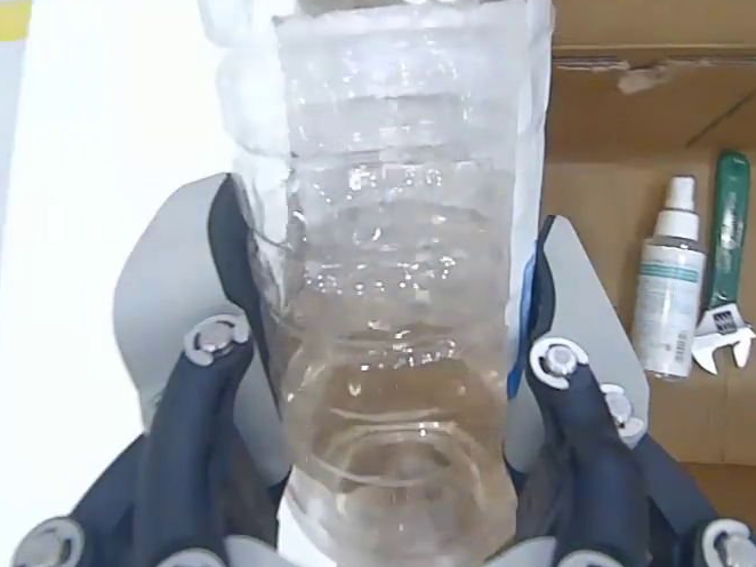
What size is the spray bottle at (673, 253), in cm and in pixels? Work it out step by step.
Physical size ≈ 13.6 cm
Edges: (659, 377), (682, 176)
Size in pixels = sqrt((682 - 659)^2 + (377 - 176)^2) = 202 px
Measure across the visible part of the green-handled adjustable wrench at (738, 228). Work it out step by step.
Physical size ≈ 13.2 cm
Edges: (723, 347), (747, 159)
Size in pixels = sqrt((747 - 723)^2 + (347 - 159)^2) = 190 px
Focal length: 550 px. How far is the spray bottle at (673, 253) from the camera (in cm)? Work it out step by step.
Distance from the camera = focal length * physical size / size in pixels = 550 * 13.6 / 202 = 37.0 cm
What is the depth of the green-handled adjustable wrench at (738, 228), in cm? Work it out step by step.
Distance from the camera = focal length * physical size / size in pixels = 550 * 13.2 / 190 = 38.2 cm
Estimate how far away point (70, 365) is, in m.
0.453
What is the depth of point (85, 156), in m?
0.475
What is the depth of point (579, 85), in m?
0.278
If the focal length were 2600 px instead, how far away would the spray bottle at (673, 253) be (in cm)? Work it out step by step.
Distance from the camera = focal length * physical size / size in pixels = 2600 * 13.6 / 202 = 175.0 cm
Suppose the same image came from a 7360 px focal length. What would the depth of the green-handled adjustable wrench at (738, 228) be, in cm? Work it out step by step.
Distance from the camera = focal length * physical size / size in pixels = 7360 * 13.2 / 190 = 511.3 cm
